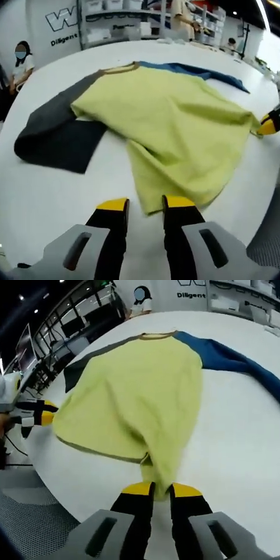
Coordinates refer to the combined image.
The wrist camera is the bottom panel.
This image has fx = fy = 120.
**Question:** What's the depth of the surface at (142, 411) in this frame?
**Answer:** 16.7cm

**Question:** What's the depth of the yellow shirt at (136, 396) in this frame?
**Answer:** 18.6cm

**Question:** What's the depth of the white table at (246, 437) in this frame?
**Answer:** 10.7cm

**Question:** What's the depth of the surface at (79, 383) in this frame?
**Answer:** 27.9cm

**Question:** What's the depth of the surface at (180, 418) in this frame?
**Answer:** 14.6cm

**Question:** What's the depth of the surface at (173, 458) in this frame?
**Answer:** 12.2cm

